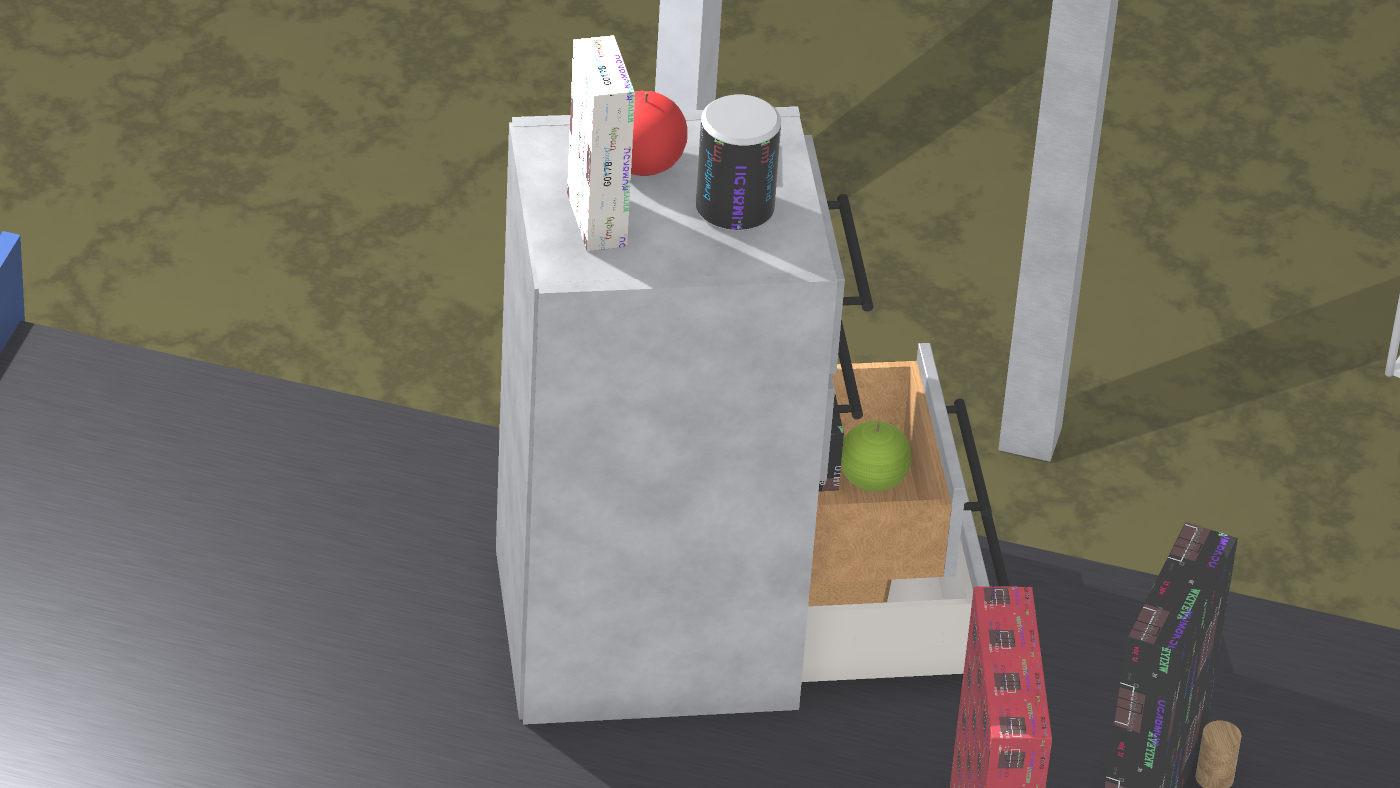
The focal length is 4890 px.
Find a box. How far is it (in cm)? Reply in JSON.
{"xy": [600, 142], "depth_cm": 444.4}
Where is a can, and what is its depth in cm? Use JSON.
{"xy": [738, 162], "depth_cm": 450.1}
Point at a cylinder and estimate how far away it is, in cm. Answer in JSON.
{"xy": [1218, 755], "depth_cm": 479.0}
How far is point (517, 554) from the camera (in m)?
4.784
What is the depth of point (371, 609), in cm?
495.7
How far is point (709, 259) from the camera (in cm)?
452.7
